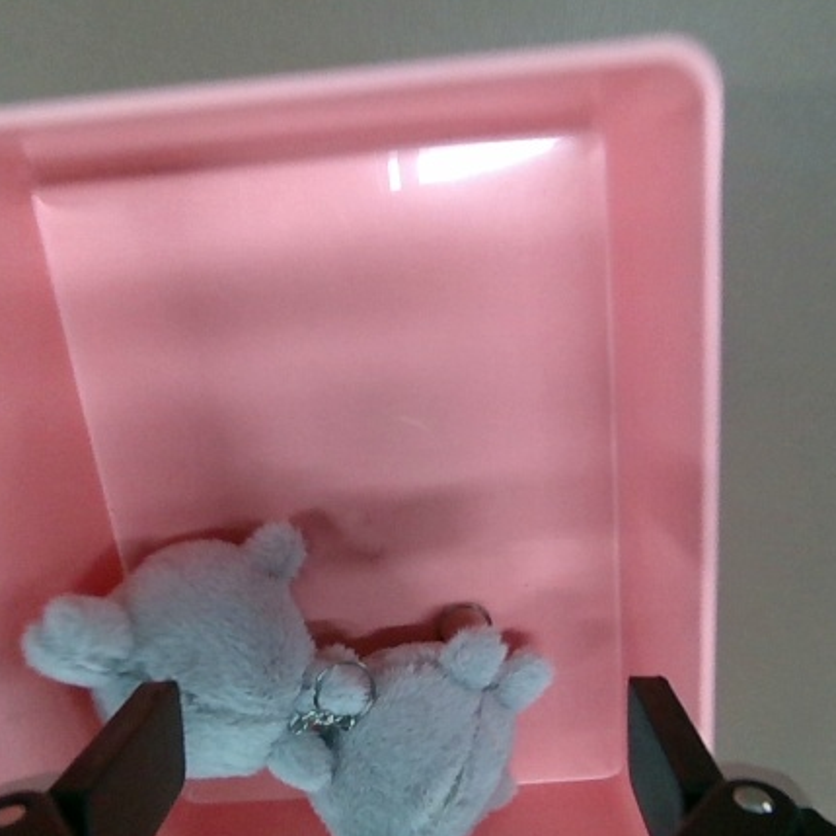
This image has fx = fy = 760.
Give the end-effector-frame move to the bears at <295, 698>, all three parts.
4.9cm left; 6.0cm down; 11.6cm forward
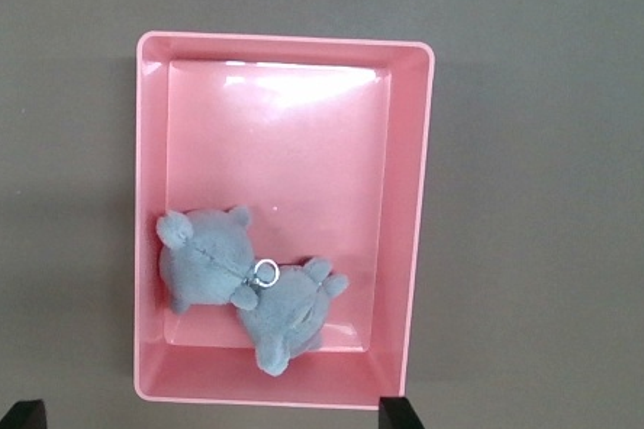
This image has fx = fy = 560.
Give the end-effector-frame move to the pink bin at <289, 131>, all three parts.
5.4cm right; 8.5cm up; 40.7cm forward
